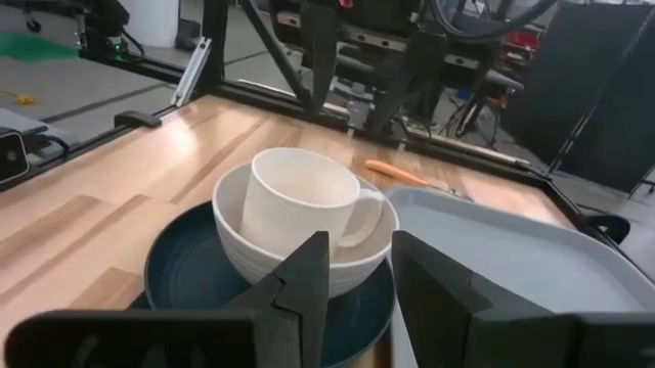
Q: In image coordinates, is the white bowl at [346, 275] located right or left of the tray at [539, 259]?
A: left
Q: to bring the tray at [539, 259] to the white bowl at [346, 275], closer to camera or farther from camera?
A: closer
Q: The tray at [539, 259] doesn't move, so does the smooth white cup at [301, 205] have to travel farther from the camera or closer to the camera to get to it?
A: farther
Q: In the image, to move the white bowl at [346, 275] to the smooth white cup, is the direction down or up?
A: up
Q: With the tray at [539, 259] as reference, answer right or left: where is the smooth white cup in the image?
A: left
